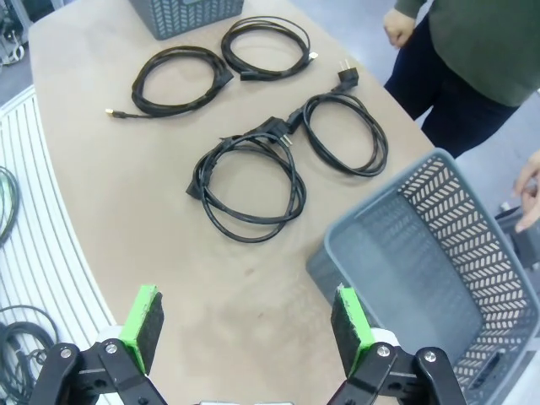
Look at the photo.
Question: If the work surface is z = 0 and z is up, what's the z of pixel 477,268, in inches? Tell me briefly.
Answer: Its height is 1.9 inches.

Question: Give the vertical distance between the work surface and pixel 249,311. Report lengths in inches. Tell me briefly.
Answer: It's 0.0 inches up.

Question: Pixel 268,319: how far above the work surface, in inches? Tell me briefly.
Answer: It's 0.0 inches up.

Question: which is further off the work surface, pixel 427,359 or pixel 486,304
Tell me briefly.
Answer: It's pixel 427,359.

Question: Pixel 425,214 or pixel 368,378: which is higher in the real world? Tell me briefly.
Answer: Pixel 368,378 is higher.

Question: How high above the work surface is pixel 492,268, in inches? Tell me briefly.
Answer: Its height is 3.0 inches.

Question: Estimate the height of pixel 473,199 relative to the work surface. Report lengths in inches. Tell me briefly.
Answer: Its height is 4.5 inches.

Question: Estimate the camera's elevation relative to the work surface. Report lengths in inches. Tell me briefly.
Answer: It's 15.9 inches up.

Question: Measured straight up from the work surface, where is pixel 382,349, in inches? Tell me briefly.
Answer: Its height is 12.1 inches.

